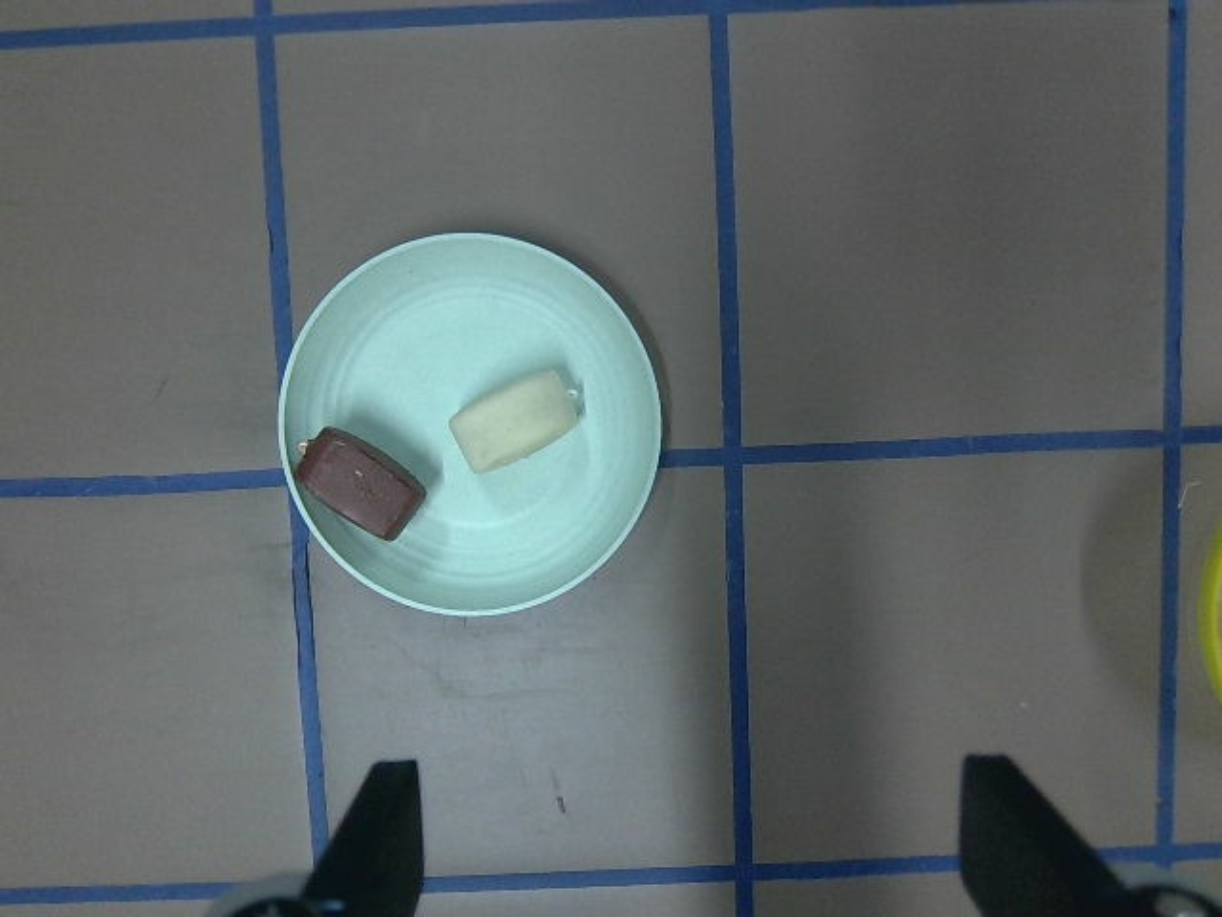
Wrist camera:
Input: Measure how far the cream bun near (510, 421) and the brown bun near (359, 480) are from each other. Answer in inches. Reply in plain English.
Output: The cream bun near (510, 421) and the brown bun near (359, 480) sit about 3.2 inches from each other.
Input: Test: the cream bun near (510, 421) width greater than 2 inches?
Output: no
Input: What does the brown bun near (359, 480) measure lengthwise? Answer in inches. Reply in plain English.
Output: Tip to tip, the brown bun near (359, 480) measures about 2.6 inches.
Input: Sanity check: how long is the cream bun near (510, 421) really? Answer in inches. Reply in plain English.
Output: End to end, the cream bun near (510, 421) spans about 2.8 inches.
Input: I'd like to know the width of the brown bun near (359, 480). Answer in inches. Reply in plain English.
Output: Width-wise, the brown bun near (359, 480) comes in at 1.5 inches.
